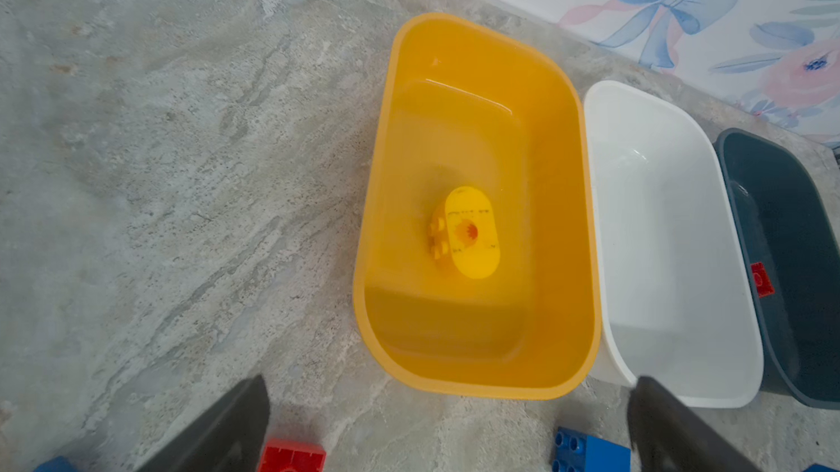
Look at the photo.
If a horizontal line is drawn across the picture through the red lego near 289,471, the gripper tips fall above it.
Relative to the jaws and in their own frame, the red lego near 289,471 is 8.0 cm left, 12.5 cm down and 5.1 cm forward.
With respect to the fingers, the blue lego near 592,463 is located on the right.
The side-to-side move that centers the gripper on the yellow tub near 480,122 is 3.4 cm right.
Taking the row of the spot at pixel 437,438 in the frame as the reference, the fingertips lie above it.
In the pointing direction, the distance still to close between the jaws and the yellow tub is 27.1 cm.
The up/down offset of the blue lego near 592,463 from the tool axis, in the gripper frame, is 18.0 cm down.
